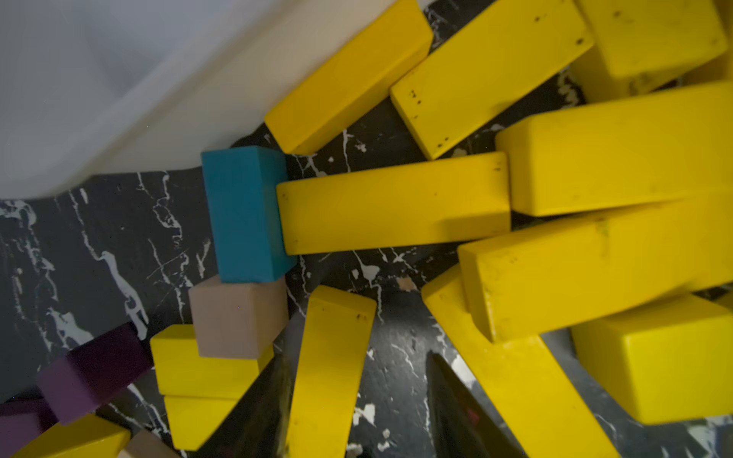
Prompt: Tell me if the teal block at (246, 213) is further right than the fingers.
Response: nope

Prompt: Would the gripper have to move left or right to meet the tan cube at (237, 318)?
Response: To bring the tool in line with the tan cube at (237, 318), nudge it left.

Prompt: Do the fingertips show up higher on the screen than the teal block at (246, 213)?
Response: Nope.

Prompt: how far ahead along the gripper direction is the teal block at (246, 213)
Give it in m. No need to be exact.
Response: The forward offset of the teal block at (246, 213) from the gripper's fingertips along the gripper's pointing direction is 0.03 m.

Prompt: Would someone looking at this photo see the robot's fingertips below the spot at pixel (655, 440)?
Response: Nope.

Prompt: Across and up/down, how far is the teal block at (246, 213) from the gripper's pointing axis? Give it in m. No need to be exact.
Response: To line the gripper up with the teal block at (246, 213) in its own frame, it should move 0.04 m left and 0.05 m up.

